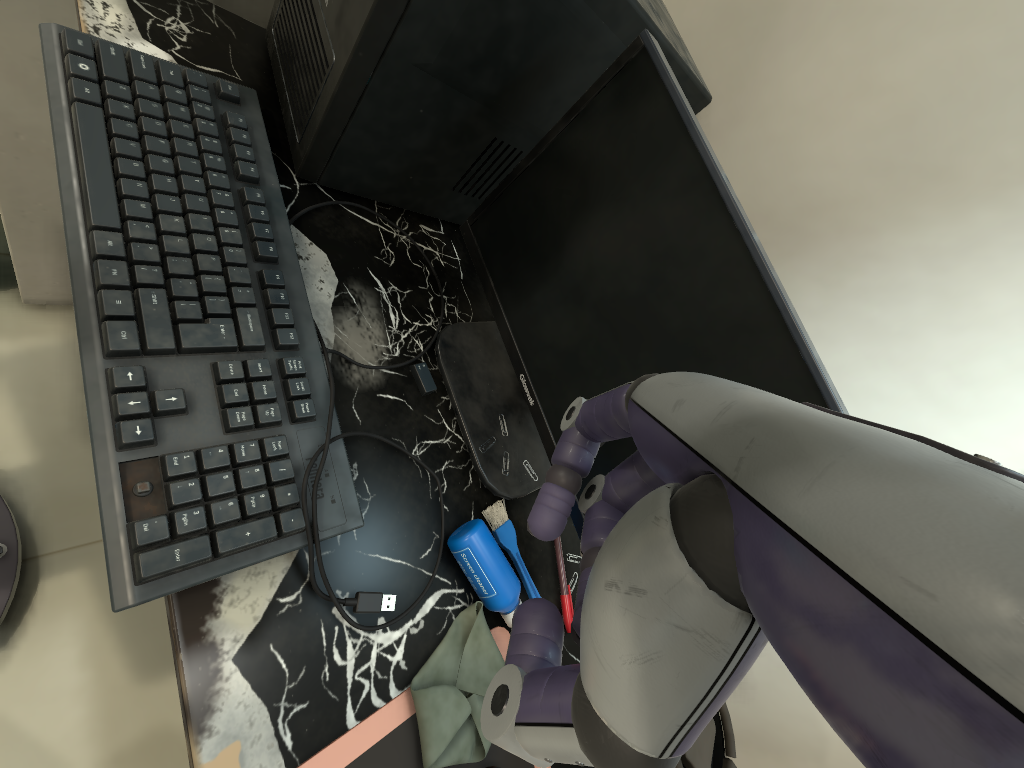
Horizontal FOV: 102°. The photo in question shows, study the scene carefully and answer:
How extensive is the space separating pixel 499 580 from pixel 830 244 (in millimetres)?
570

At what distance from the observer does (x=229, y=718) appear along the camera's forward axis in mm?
265

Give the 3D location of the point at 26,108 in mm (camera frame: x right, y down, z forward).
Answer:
(-635, -361, 543)

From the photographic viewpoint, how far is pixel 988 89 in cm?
43.0

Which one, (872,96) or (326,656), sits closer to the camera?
(326,656)

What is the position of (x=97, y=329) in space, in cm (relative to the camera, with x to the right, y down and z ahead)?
(-28.1, -3.7, 28.1)

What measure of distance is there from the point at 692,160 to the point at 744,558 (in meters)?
0.365

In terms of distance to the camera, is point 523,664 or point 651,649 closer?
point 651,649

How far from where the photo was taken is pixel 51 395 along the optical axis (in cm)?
83.7

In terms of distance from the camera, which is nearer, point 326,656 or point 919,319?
point 326,656

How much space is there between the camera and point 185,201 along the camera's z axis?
0.339 metres

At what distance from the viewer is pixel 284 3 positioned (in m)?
0.444

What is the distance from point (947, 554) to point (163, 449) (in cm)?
36.8

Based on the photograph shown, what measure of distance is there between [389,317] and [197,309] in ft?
0.602

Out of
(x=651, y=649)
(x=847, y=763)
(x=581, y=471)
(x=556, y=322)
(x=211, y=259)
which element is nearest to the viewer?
(x=651, y=649)

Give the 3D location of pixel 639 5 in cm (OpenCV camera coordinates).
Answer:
(11.8, -35.0, 38.3)

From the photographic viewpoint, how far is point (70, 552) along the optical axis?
0.777 m

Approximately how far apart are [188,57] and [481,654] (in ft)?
2.144

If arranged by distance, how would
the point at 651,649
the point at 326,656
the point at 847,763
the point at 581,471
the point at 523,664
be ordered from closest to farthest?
the point at 651,649 < the point at 523,664 < the point at 581,471 < the point at 326,656 < the point at 847,763

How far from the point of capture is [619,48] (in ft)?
1.355

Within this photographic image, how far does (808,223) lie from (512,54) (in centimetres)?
42.9

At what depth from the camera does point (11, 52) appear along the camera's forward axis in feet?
1.596

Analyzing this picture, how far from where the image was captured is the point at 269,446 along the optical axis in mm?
312
